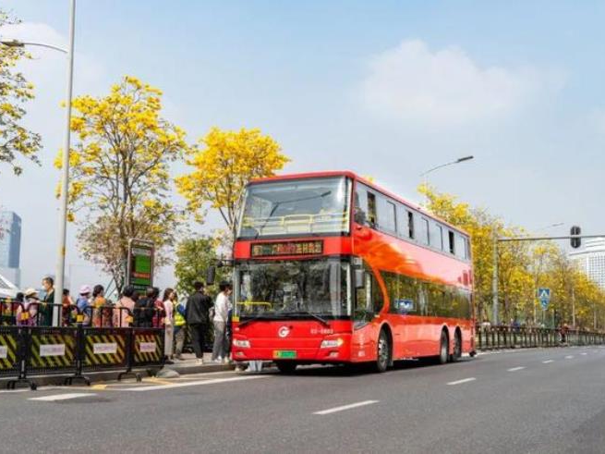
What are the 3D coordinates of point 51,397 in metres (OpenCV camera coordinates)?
(-3.56, 2.41, 11.49)

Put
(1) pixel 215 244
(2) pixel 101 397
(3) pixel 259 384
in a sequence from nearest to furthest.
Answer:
1. (2) pixel 101 397
2. (3) pixel 259 384
3. (1) pixel 215 244

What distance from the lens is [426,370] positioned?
65.2 feet

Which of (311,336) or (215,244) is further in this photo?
(215,244)

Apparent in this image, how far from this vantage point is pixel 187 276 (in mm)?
31591

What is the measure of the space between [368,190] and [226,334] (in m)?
5.37

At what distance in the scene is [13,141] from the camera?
967 inches

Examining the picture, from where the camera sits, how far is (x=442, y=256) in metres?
23.4

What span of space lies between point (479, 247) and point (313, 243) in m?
43.8

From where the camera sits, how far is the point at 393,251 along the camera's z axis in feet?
62.2

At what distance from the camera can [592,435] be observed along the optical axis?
842 cm

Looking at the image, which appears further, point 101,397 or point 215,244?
point 215,244

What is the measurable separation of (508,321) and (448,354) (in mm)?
48309

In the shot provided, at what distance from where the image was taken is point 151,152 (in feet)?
117

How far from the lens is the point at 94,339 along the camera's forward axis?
48.3ft

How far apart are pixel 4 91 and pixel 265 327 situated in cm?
1259

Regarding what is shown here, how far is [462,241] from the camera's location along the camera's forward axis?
26.3 m

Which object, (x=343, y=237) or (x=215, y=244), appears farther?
(x=215, y=244)

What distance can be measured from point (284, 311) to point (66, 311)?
14.2 ft

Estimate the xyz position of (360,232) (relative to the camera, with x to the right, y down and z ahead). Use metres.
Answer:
(1.20, 0.11, 16.88)

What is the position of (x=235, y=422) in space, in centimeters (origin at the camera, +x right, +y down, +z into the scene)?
(-72, 212, 885)

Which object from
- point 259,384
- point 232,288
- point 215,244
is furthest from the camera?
point 215,244

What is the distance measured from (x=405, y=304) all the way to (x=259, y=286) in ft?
14.4
